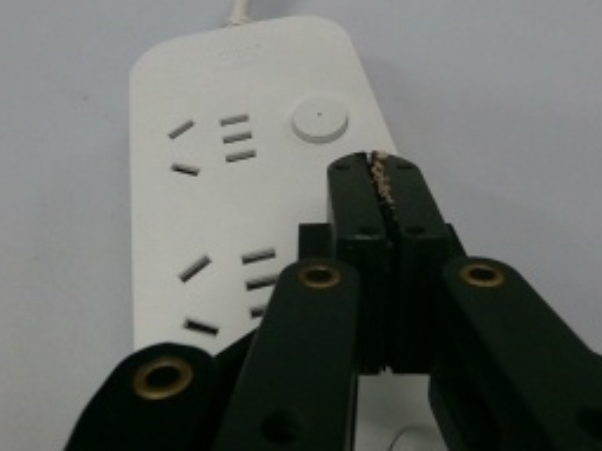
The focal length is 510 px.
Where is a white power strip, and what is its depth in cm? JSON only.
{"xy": [252, 102], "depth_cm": 14.2}
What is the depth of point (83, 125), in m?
0.185
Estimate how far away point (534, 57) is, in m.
0.194
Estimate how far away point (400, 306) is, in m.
0.079
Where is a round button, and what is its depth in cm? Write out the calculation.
Location: (323, 111)
Edges: (292, 119), (346, 119)
Span in the image = 346 − 292 = 54 px
Physical span ≈ 1.4 cm
Distance from the camera = focal length × physical span / span in the image = 510 × 1.4 / 54 = 13.2 cm
